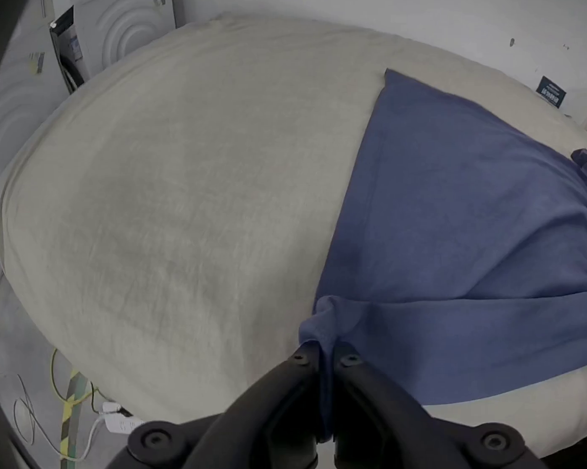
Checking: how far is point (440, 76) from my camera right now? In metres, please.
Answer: 0.348
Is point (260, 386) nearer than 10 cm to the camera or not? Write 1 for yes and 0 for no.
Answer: 1
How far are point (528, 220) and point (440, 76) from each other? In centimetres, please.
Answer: 37.1
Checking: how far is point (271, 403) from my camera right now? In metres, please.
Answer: 0.062
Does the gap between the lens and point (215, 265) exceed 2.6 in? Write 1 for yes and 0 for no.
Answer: 1
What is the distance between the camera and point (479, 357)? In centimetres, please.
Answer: 10.4
